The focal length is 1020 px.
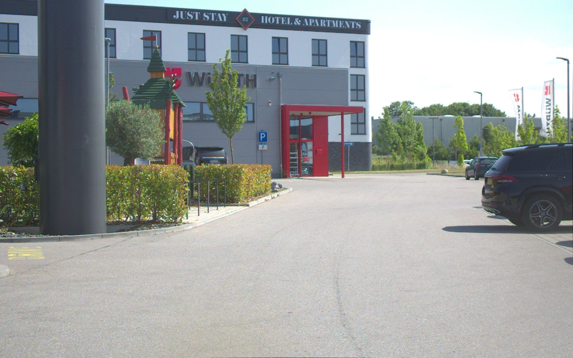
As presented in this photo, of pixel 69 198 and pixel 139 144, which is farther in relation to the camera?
pixel 139 144

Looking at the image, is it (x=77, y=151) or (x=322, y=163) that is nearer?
(x=77, y=151)

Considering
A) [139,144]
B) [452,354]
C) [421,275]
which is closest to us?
[452,354]

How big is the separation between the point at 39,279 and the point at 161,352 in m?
4.65

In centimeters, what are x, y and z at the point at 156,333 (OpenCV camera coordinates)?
(-112, 137, 891)

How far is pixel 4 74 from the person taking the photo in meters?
54.3

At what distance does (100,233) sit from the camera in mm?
18611

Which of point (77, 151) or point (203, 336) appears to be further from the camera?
point (77, 151)

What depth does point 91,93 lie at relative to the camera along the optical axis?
18.6m

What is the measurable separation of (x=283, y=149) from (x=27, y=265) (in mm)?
47604

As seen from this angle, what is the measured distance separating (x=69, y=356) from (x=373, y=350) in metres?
2.39

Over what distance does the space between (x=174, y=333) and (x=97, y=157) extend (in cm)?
1020

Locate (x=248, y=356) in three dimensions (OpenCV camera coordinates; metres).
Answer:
(-0.27, 1.38, 7.83)

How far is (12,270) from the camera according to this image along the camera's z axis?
41.3 ft

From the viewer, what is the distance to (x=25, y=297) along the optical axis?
10.9 metres

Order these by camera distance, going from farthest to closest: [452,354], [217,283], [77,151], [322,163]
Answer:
[322,163] > [77,151] > [217,283] > [452,354]

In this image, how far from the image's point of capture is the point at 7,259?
14444 millimetres

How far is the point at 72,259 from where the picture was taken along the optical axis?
14492 mm

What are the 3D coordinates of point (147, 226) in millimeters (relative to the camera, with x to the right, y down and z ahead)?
(-2659, 987, 19888)

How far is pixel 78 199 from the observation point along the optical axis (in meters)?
18.5

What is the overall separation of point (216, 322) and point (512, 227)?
13286mm

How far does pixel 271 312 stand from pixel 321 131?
56939 millimetres

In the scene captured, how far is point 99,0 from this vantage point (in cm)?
1857
